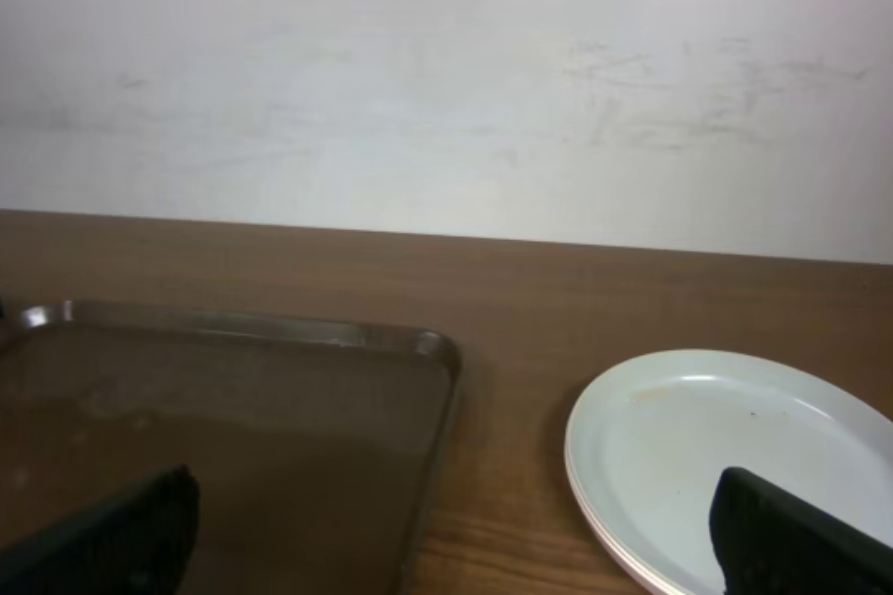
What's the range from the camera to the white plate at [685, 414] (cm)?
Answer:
34.4 centimetres
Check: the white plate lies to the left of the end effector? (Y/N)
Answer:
N
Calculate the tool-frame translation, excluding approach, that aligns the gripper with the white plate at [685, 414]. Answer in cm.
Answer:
14.9 centimetres to the right, 14.1 centimetres down
